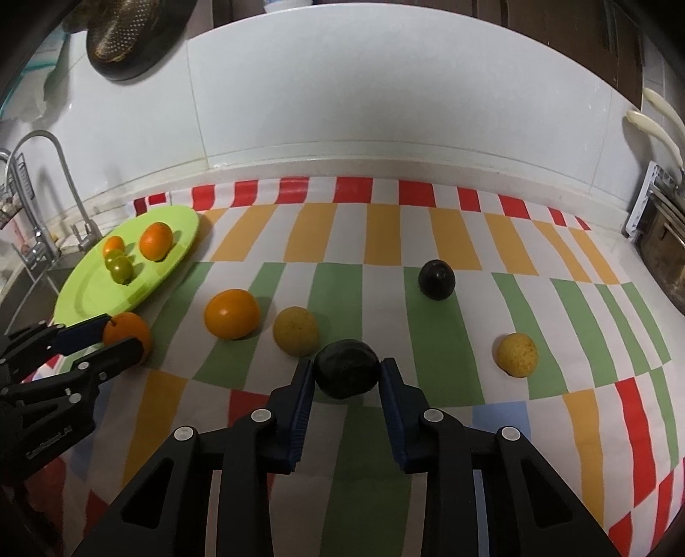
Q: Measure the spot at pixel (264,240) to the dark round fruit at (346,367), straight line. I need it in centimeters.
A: distance from the spot at pixel (264,240) to the dark round fruit at (346,367) is roughly 17 centimeters
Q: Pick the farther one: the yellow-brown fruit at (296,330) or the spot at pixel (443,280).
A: Depth comparison of the yellow-brown fruit at (296,330) and the spot at pixel (443,280): the farther is the spot at pixel (443,280).
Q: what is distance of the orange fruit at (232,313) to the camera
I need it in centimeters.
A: Looking through the camera, the orange fruit at (232,313) is about 15 centimeters away.
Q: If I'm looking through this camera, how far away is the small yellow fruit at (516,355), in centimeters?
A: The small yellow fruit at (516,355) appears at a camera distance of 13 centimeters.
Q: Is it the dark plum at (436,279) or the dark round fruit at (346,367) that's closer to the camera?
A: Comparing how far the dark plum at (436,279) and the dark round fruit at (346,367) are from the camera, the nearer is the dark round fruit.
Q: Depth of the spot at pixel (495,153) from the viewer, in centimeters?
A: Seen from the camera, the spot at pixel (495,153) lies at a depth of 27 centimeters.
